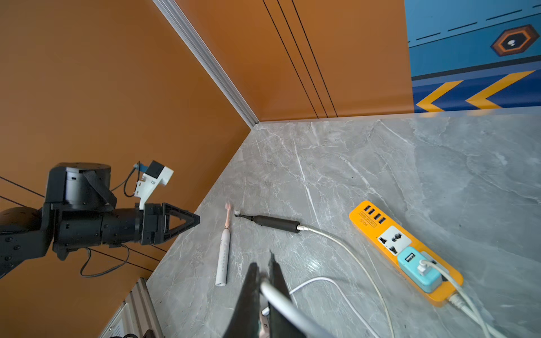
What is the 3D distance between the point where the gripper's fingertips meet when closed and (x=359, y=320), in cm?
30.1

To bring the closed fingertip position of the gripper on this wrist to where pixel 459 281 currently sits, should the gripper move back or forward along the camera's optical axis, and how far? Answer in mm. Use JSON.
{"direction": "forward", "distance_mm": 144}

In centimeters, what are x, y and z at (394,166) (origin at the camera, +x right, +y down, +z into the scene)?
(27.7, 0.3, 40.3)

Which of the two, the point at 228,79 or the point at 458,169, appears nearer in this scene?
the point at 458,169

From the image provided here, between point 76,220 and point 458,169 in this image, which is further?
point 458,169

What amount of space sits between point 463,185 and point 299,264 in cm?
31.6

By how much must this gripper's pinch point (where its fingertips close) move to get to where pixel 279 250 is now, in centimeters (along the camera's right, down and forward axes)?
(3.2, 13.3, 34.1)

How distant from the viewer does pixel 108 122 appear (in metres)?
0.57

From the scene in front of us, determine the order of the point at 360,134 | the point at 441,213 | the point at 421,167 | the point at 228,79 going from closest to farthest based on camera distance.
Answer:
1. the point at 441,213
2. the point at 421,167
3. the point at 360,134
4. the point at 228,79

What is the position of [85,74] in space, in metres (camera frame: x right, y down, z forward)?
(-0.493, -0.232, 0.519)

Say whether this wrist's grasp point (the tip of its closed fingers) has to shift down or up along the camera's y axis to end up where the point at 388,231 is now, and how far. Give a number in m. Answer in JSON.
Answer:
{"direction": "down", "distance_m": 0.052}

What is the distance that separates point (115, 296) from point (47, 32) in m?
0.74

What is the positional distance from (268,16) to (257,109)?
38.3 cm

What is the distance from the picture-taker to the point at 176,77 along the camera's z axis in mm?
672

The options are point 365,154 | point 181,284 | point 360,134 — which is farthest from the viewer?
point 181,284

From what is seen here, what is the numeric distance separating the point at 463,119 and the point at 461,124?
1.3cm

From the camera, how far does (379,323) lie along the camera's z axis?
27.8 cm

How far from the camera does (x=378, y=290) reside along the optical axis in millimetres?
298

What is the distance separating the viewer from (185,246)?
634mm

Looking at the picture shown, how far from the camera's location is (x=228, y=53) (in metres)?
0.67

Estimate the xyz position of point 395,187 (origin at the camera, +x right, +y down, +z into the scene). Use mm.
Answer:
(261, 42, 376)

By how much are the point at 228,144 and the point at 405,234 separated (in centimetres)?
69.0

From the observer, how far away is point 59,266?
535mm

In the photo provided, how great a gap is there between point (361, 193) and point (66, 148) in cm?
76.2

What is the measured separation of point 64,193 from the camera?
273mm

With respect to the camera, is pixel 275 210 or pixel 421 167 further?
pixel 275 210

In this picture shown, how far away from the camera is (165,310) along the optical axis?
520 millimetres
